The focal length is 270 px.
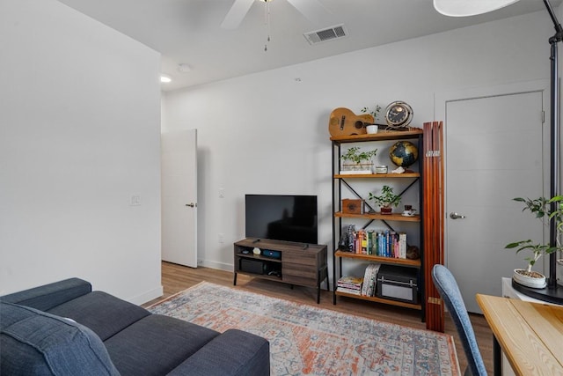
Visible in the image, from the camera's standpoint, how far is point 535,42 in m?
2.40

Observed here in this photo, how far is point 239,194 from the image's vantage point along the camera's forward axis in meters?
3.82

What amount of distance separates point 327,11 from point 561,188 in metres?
2.37

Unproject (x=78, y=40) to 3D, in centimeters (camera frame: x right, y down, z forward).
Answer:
(-179, -129, 238)

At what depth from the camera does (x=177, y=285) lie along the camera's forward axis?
3.36 meters

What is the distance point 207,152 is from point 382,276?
2.91 meters

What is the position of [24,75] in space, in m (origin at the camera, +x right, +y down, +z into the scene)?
(-1.94, -0.85, 2.04)

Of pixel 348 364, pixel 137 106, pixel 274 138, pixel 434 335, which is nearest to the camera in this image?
pixel 348 364

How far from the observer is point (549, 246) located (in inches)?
63.8

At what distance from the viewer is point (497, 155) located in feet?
8.34

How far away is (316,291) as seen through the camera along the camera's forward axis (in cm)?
322

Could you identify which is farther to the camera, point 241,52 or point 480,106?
point 241,52

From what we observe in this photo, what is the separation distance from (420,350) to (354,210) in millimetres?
1296

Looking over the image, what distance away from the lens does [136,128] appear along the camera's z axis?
2.86 metres

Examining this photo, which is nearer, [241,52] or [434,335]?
[434,335]

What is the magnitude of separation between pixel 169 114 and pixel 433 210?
4.04 m

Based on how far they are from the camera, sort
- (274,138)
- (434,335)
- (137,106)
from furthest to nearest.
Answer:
(274,138), (137,106), (434,335)

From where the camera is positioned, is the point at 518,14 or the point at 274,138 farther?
the point at 274,138

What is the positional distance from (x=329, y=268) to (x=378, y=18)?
265cm

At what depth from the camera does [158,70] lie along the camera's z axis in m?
3.08

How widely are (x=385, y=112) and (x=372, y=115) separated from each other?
0.17 m

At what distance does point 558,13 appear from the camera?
2.29m

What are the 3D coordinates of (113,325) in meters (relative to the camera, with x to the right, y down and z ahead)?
(-0.97, 0.79, 1.55)
